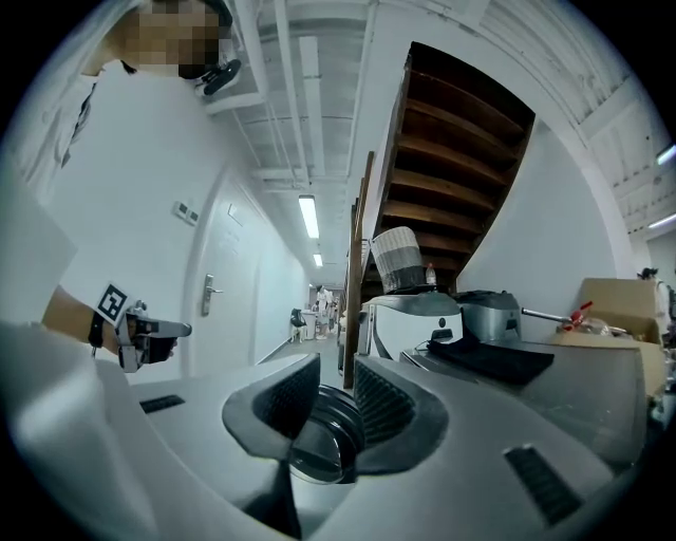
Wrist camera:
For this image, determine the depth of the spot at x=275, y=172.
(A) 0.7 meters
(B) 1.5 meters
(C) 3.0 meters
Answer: B
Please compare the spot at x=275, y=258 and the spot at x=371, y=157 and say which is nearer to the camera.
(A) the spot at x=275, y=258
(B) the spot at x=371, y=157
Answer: B
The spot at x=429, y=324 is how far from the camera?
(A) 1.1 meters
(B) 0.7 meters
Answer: B
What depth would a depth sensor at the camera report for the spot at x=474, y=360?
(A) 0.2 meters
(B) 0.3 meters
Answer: B
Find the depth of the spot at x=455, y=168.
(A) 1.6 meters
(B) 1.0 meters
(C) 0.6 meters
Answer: B
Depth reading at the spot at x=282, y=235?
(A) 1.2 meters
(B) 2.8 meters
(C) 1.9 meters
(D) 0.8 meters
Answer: B
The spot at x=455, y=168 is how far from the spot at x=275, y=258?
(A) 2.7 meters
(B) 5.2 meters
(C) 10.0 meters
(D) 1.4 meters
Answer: A
